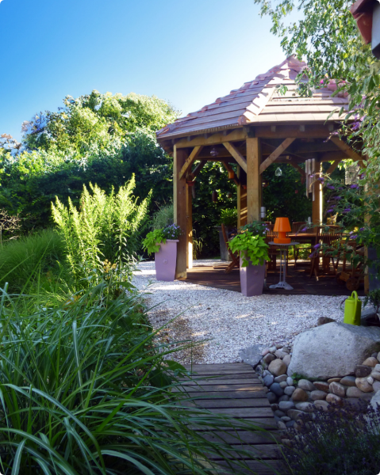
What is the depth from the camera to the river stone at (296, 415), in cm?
231.8
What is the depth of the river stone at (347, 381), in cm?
270.3
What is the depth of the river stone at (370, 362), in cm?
276.6
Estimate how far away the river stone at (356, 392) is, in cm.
257.6
